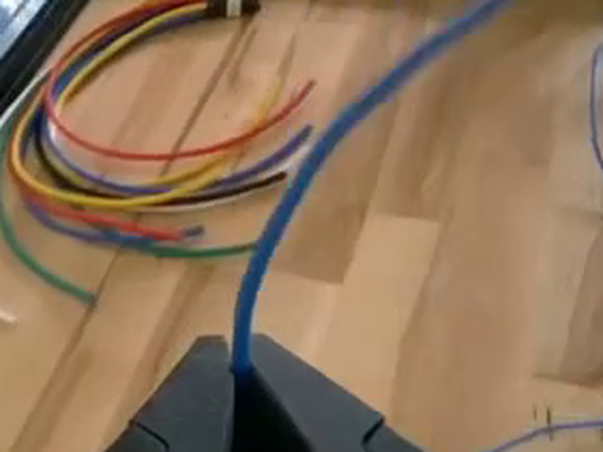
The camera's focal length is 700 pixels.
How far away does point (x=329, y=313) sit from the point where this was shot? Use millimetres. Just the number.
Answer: 366
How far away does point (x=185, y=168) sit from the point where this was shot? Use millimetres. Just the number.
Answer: 434
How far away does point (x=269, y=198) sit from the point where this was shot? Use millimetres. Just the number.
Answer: 417
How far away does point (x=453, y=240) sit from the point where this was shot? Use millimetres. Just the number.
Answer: 390
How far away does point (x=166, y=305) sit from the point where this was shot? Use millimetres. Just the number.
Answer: 374
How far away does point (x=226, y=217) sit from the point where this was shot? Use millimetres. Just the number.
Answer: 410
